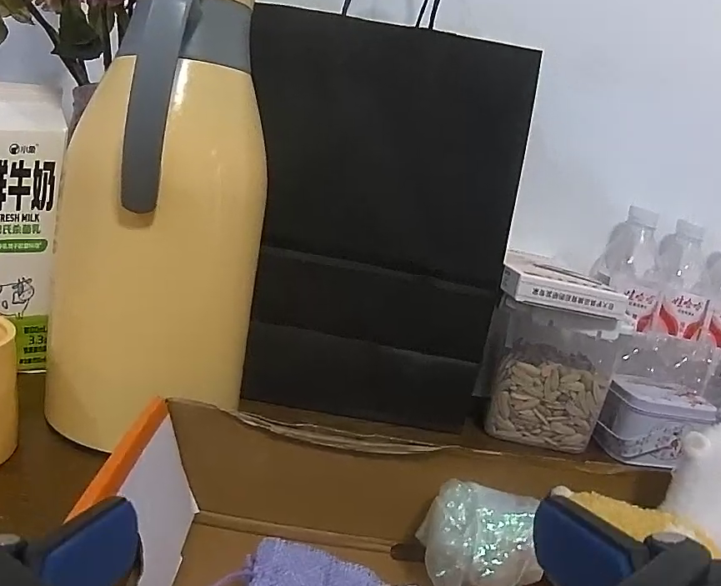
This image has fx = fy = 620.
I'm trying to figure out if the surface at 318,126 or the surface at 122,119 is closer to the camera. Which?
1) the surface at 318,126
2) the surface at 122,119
2)
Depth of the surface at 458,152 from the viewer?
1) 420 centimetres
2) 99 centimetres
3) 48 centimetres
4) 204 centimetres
3)
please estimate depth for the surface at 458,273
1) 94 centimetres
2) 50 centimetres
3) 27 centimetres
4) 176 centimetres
2)
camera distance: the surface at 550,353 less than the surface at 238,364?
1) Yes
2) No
2)
